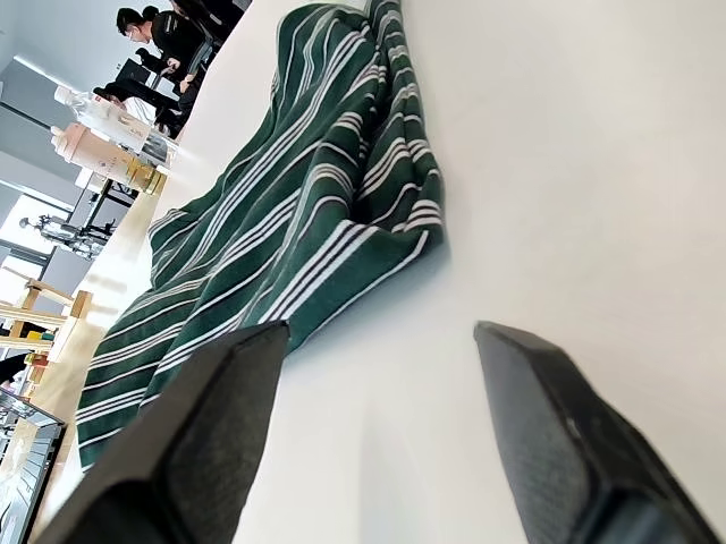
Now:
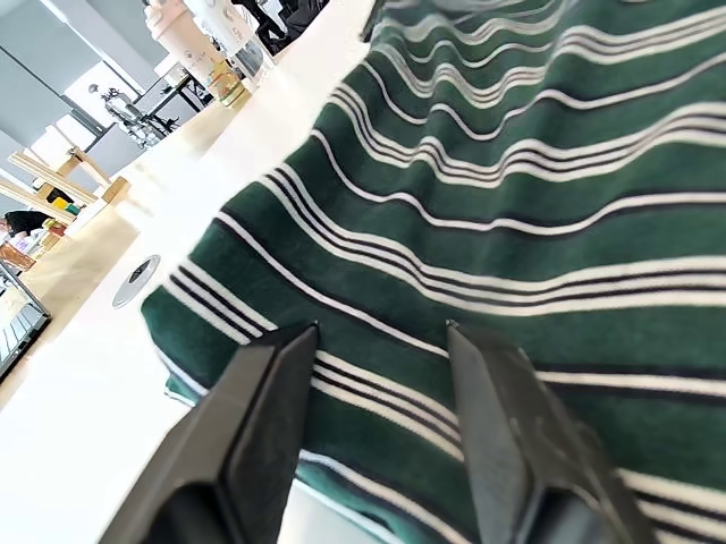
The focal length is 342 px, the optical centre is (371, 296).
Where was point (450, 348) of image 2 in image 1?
on the gripper
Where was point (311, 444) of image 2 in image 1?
moved
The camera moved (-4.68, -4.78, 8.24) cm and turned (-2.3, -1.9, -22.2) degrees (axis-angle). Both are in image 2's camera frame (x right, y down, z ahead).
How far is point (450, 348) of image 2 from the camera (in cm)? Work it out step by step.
Same point in image 1: it moves with the camera, so can't triangulate
Depth ≈ 8.9 cm
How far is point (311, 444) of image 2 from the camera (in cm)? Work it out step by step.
Same point in image 1: it moved, so can't triangulate
Depth ≈ 8.5 cm
